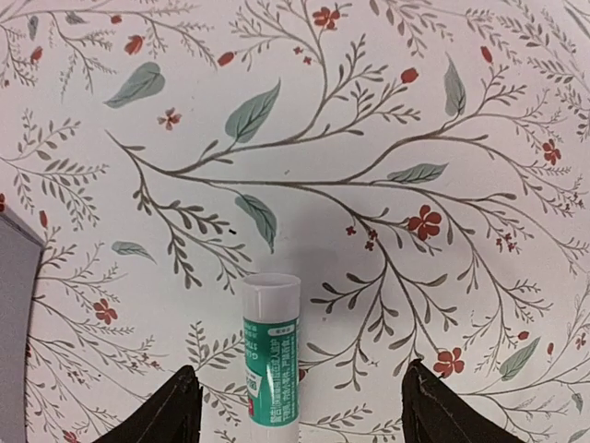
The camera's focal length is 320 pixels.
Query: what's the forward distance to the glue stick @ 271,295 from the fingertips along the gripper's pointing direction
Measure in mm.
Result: approximately 29 millimeters
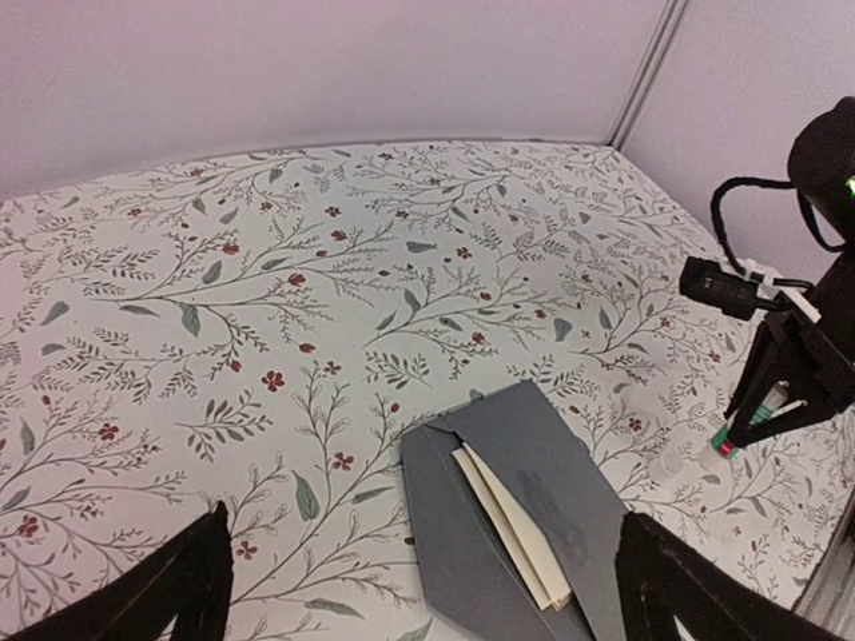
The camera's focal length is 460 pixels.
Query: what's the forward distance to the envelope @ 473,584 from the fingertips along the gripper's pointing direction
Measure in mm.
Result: approximately 89 millimeters
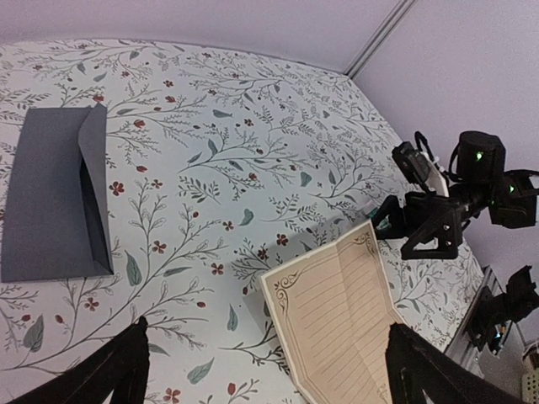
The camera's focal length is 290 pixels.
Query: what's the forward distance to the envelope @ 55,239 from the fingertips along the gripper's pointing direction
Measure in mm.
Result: approximately 114 millimeters
